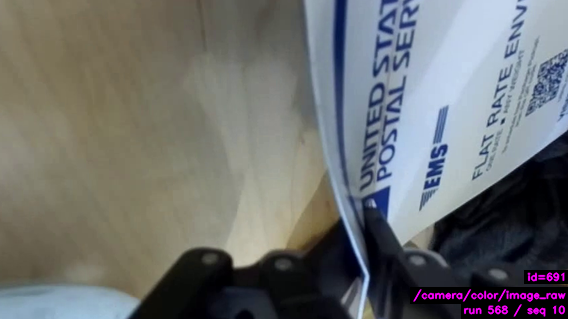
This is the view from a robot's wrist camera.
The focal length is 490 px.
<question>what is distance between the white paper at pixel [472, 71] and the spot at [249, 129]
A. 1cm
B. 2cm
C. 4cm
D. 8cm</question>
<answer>D.</answer>
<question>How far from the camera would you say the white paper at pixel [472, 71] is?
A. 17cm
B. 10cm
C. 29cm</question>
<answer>A.</answer>
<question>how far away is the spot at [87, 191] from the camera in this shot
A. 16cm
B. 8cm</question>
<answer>A.</answer>
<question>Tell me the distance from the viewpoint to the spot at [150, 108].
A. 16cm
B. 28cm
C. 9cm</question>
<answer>A.</answer>
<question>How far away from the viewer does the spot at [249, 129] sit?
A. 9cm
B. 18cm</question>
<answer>B.</answer>
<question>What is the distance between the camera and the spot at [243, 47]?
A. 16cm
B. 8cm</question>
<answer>A.</answer>
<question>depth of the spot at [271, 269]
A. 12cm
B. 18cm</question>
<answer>A.</answer>
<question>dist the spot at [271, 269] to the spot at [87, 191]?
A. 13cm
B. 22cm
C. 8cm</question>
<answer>C.</answer>
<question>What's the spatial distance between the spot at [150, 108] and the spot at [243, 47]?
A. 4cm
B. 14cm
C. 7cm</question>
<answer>A.</answer>
